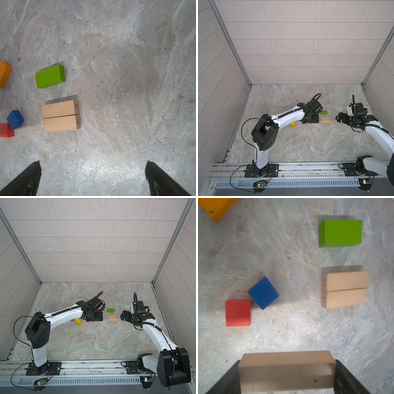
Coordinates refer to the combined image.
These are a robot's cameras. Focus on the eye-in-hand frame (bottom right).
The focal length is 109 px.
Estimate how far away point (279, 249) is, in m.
0.148
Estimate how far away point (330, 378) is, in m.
0.087
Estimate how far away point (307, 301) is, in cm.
17.3
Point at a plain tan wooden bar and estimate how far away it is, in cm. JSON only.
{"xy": [286, 374], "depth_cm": 8.3}
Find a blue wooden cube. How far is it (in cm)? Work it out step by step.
Location: (263, 292)
Endpoints: (256, 284), (272, 302)
Apparent size = √((272 - 256)² + (302 - 284)²) = 24 px
True size ≈ 3.0 cm
Distance = focal length × true size / apparent size = 109 × 3.0 / 24 = 13.6 cm
